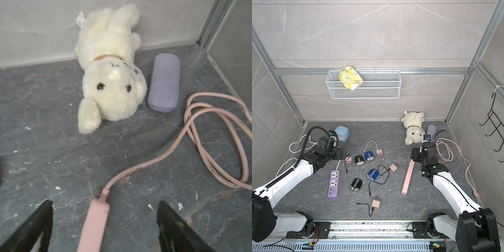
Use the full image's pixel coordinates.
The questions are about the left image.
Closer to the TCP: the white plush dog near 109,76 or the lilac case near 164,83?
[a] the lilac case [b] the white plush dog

b

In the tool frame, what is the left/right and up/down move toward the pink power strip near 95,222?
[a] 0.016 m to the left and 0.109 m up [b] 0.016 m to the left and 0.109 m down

b

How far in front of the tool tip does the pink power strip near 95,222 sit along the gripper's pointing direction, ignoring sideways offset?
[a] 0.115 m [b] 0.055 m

b

